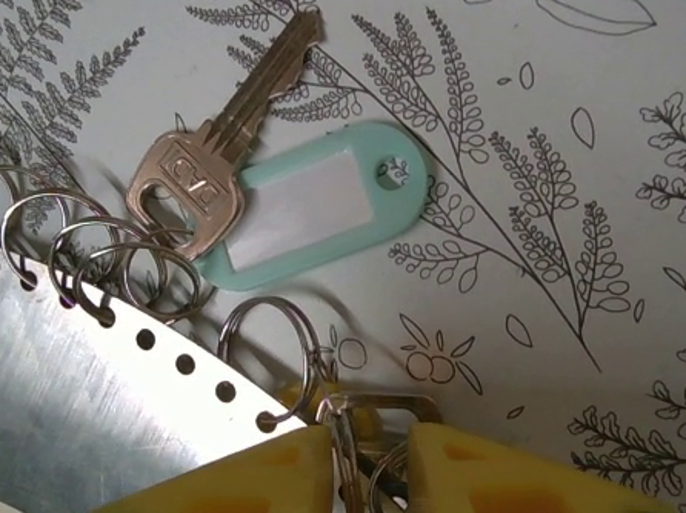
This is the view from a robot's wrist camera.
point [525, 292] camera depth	4.1 inches
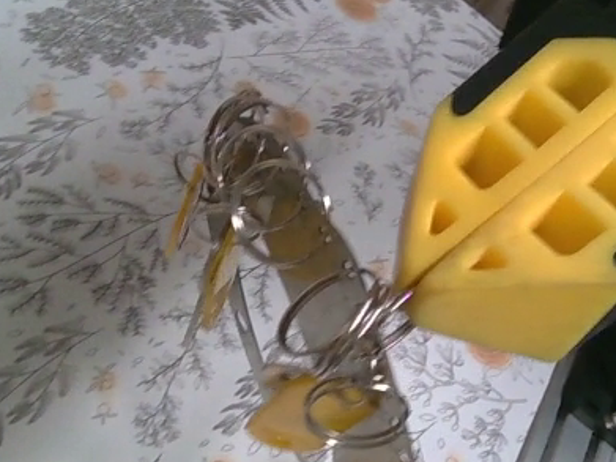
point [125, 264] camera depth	13.8 inches
